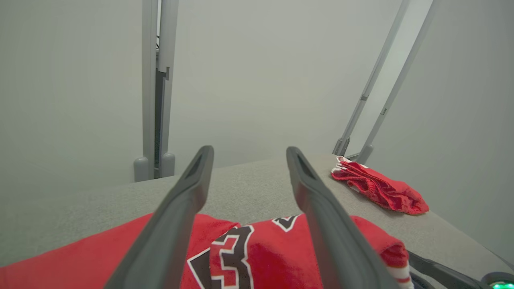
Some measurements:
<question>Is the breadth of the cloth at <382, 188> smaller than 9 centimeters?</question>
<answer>yes</answer>
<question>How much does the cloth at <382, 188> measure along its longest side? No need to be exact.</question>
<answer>22 centimeters</answer>
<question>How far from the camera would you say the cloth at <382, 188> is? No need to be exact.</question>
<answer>40 centimeters</answer>
